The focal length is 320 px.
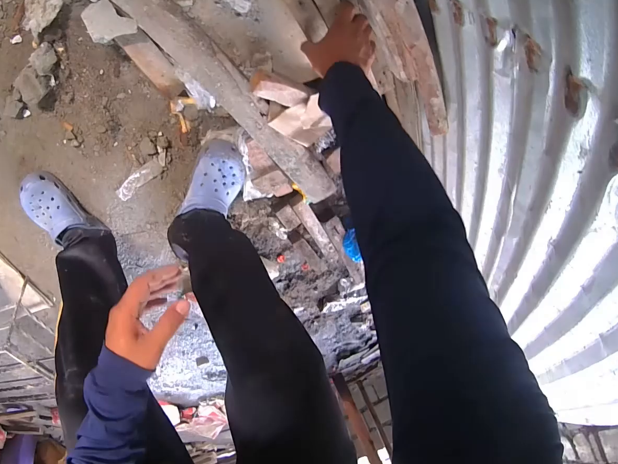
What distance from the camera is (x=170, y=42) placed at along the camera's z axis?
1.459 feet

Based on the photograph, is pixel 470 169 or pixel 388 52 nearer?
pixel 388 52

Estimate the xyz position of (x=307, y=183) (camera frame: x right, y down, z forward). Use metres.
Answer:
(-0.002, -0.114, 0.768)

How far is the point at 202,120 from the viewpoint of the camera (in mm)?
625

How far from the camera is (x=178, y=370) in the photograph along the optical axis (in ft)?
4.305

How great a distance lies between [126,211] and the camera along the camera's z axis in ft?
2.253

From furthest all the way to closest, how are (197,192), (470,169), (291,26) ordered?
(197,192)
(470,169)
(291,26)

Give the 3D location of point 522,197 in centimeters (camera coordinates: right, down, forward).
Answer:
(32.5, -4.7, 40.4)

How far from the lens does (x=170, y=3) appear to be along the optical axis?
0.404 meters

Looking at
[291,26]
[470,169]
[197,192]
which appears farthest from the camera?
[197,192]

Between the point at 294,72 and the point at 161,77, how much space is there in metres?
0.255

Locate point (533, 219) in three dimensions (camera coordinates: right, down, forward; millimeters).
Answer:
(333, -16, 388)

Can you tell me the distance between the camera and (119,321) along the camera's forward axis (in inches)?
11.33

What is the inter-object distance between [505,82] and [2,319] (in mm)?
1413

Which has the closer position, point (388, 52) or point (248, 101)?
point (388, 52)

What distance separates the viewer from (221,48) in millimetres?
501

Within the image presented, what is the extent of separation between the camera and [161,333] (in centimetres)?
30.1

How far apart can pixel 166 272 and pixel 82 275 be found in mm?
317

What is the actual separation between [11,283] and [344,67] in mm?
1046

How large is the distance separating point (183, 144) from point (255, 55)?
25.4 centimetres

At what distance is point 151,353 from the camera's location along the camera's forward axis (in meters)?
0.290

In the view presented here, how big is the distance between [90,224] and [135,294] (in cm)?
45.6
